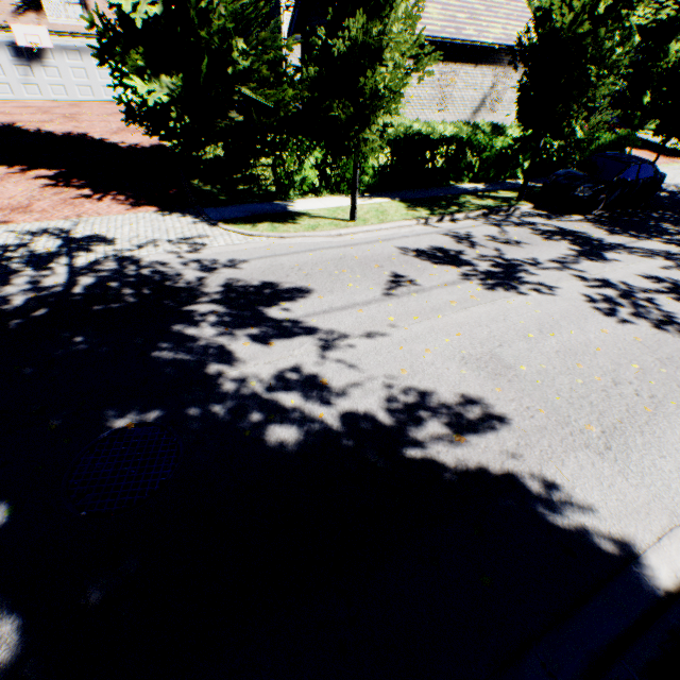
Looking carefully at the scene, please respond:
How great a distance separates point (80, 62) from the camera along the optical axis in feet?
72.1

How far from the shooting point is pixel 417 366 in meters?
5.24

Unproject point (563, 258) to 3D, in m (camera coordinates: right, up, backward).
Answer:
(5.78, 2.10, -8.78)

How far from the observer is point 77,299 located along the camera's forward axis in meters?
6.29

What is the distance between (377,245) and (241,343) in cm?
505

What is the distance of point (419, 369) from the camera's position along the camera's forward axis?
5184 mm

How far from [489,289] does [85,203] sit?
38.6ft

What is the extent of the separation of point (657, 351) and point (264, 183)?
12381 mm

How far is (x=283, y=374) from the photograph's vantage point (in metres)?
4.95

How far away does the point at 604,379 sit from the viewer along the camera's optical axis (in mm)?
5141

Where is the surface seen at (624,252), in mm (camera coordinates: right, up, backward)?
(7785, 2401, -9312)

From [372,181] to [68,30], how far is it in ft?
78.3

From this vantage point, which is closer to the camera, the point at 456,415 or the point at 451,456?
the point at 451,456

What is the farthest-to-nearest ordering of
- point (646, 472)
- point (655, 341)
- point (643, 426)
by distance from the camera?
point (655, 341)
point (643, 426)
point (646, 472)

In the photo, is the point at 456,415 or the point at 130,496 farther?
the point at 456,415

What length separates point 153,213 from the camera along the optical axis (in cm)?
1026

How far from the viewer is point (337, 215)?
10.5 metres

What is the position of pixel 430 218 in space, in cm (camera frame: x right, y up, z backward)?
(284, 381, -1064)

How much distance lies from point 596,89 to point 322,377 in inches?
497

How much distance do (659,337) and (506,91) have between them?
16.8 metres

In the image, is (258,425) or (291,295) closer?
(258,425)

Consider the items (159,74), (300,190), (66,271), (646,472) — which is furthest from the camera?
(300,190)

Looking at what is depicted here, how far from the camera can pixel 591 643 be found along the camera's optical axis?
2.71 m
